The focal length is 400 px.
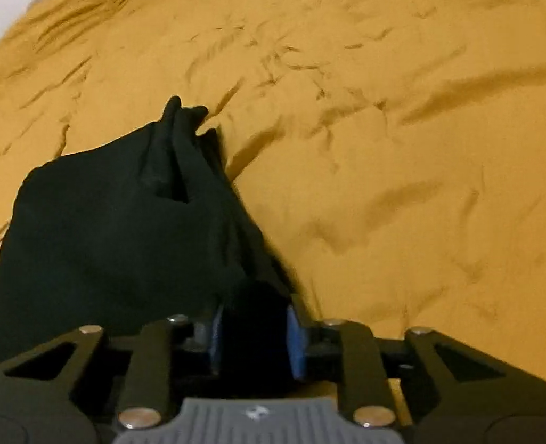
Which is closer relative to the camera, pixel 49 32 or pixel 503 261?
pixel 503 261

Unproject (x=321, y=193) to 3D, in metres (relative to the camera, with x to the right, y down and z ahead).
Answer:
(0.030, -0.018, 0.248)

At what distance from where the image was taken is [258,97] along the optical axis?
15.60 inches

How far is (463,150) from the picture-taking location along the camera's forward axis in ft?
0.754

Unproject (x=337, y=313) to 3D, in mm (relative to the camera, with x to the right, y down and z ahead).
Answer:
(32, 45, 189)

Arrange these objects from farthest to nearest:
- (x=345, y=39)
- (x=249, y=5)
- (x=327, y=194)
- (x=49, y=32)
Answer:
(x=49, y=32), (x=249, y=5), (x=345, y=39), (x=327, y=194)

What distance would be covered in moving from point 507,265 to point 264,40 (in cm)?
45.6

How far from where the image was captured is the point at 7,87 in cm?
115.3

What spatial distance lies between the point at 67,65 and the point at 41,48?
0.420 m

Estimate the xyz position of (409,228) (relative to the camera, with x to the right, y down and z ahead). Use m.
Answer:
(0.073, 0.004, 0.204)

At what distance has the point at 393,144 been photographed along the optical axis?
0.260m

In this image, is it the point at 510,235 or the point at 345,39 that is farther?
the point at 345,39

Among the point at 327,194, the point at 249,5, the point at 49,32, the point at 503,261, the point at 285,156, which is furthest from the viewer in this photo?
the point at 49,32

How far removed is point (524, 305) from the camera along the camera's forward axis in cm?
15.0

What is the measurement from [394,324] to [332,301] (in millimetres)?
35

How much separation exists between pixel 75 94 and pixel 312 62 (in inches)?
21.64

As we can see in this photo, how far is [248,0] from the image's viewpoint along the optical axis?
0.723 meters

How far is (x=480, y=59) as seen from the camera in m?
0.299

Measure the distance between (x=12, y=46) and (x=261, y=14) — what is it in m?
1.279

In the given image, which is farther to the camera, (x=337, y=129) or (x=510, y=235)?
(x=337, y=129)

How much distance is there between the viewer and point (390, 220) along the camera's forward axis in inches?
8.39

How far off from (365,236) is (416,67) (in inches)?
8.15

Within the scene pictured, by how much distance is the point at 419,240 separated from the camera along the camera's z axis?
0.647 ft
